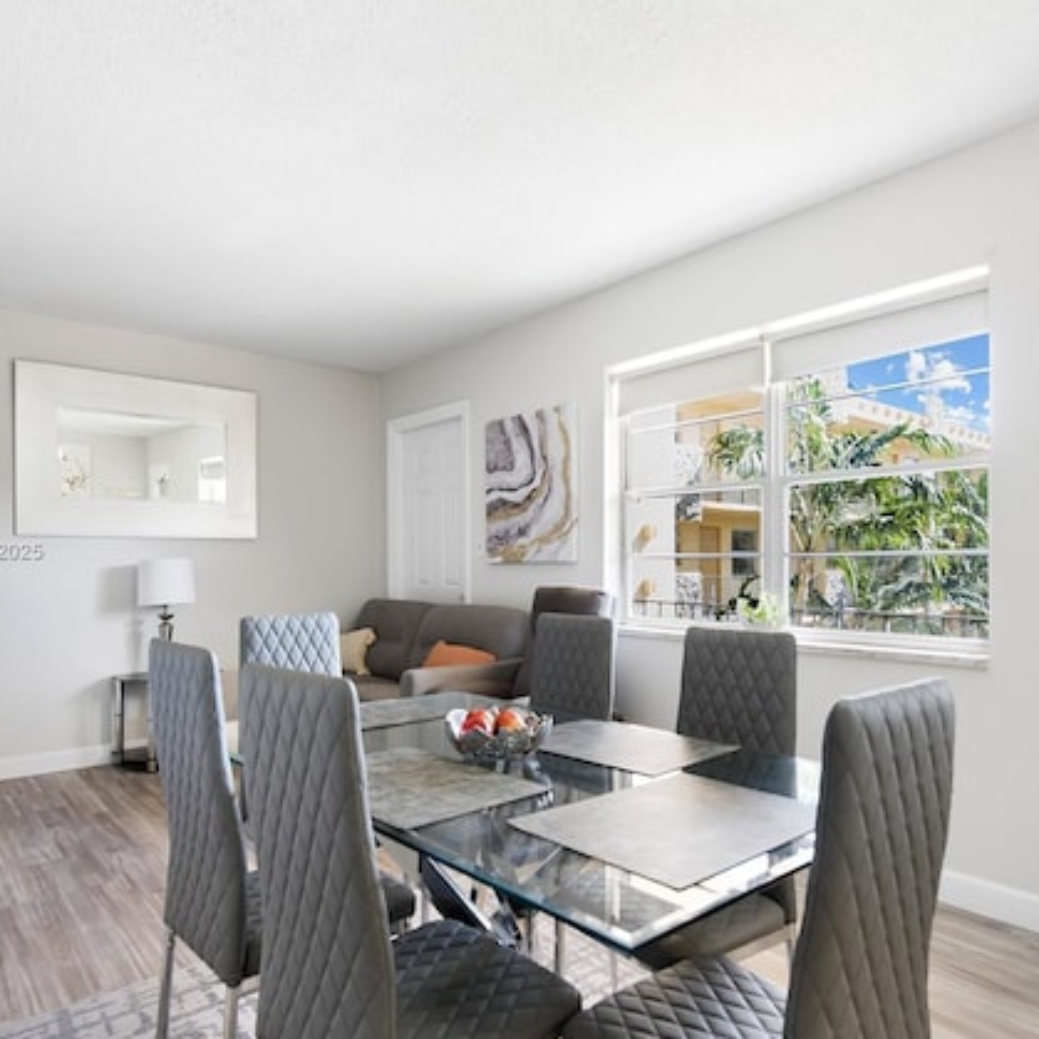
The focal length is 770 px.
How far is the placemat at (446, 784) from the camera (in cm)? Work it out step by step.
Opposite edges: (368, 805), (549, 788)
True size ≈ 38.5 cm
Size in the image = √((549 − 368)² + (805 − 788)²) = 182 px
Distance = focal length × true size / size in the image = 770 × 38.5 / 182 = 162.9 cm
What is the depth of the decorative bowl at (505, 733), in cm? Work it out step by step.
Opposite edges: (445, 725), (552, 725)
True size ≈ 24.8 cm
Size in the image = 552 − 445 = 107 px
Distance = focal length × true size / size in the image = 770 × 24.8 / 107 = 178.5 cm
